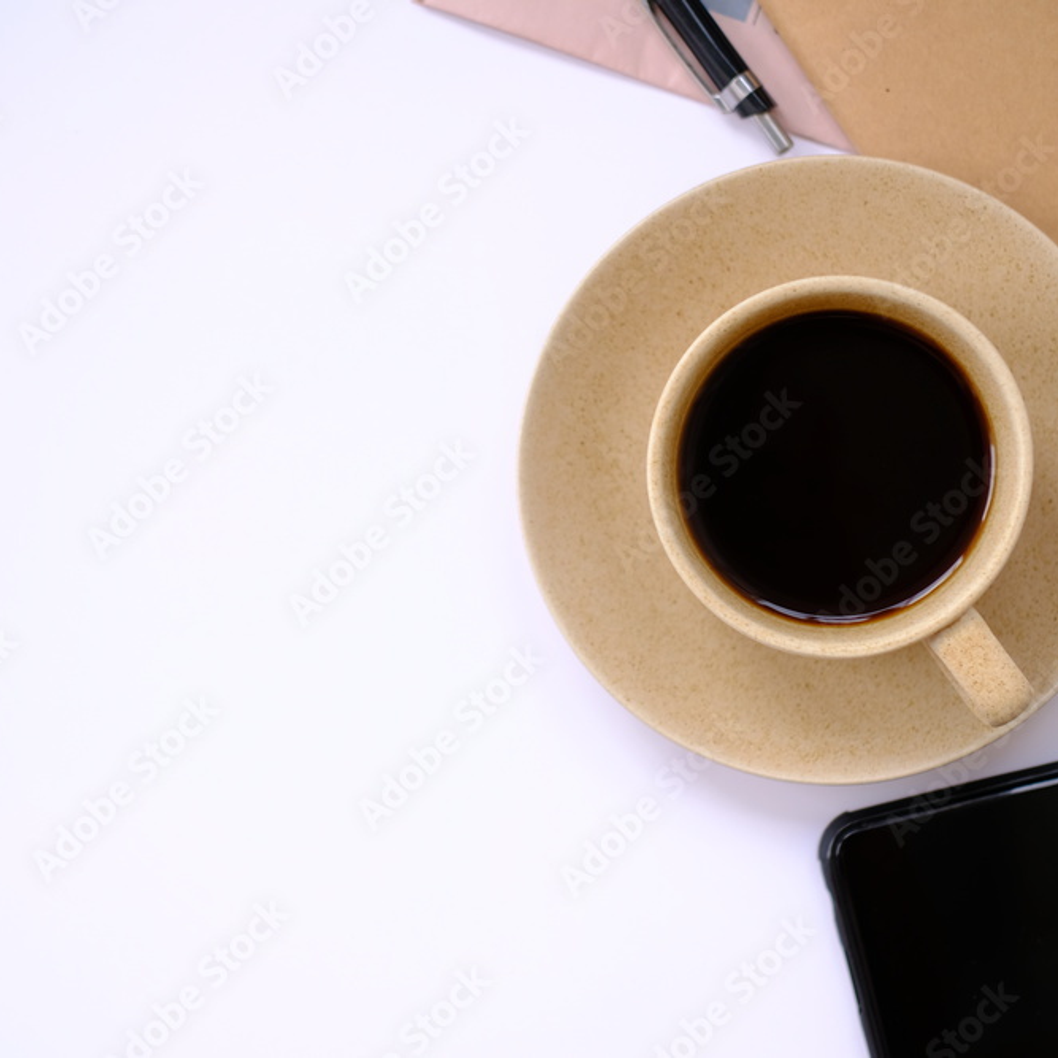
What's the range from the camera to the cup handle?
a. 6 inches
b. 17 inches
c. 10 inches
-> c
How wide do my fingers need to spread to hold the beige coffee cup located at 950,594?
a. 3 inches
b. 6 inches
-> a
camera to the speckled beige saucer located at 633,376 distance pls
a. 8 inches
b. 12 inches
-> b
